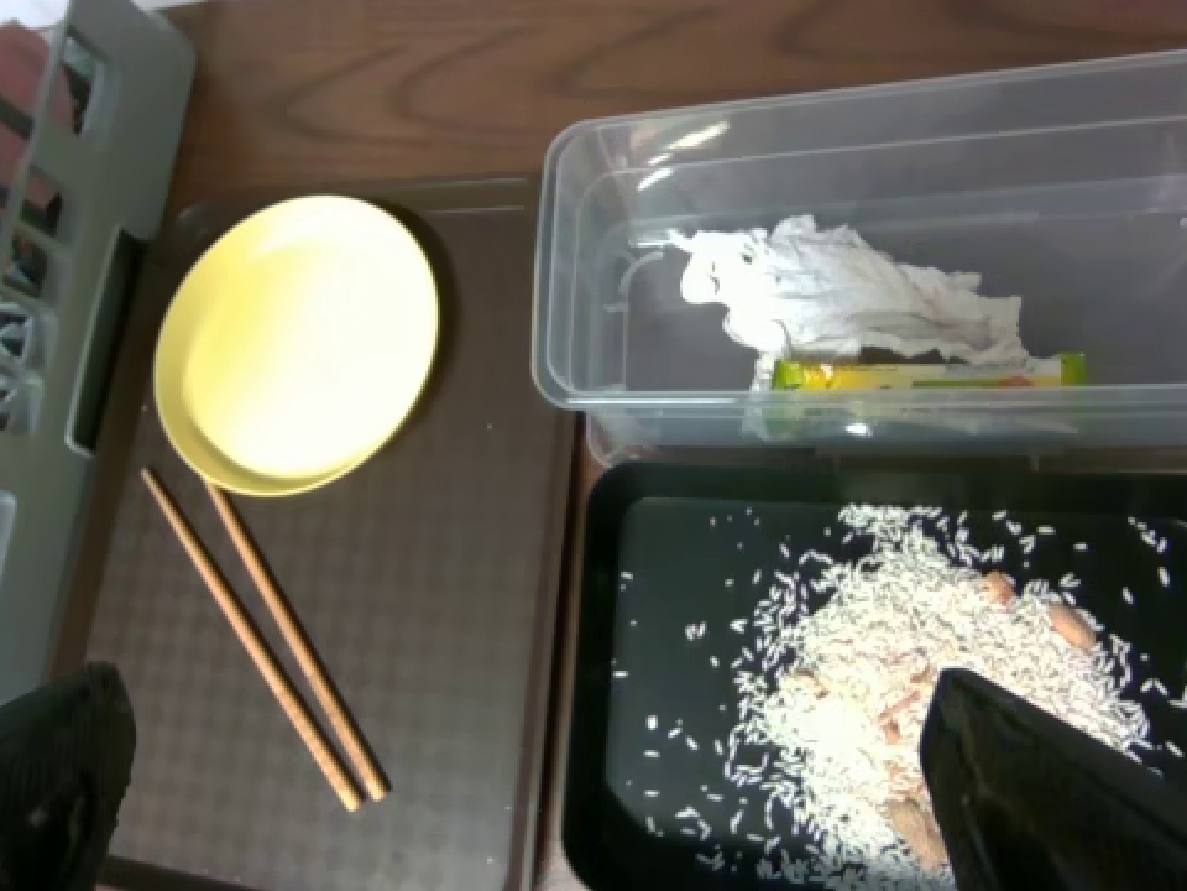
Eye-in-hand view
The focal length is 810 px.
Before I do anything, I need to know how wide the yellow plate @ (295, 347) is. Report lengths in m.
0.187 metres
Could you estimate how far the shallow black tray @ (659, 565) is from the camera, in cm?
Depth: 39.1 centimetres.
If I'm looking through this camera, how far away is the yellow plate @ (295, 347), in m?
Approximately 0.484 metres.
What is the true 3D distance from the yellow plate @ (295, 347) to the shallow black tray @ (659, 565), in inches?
Approximately 9.9 inches.
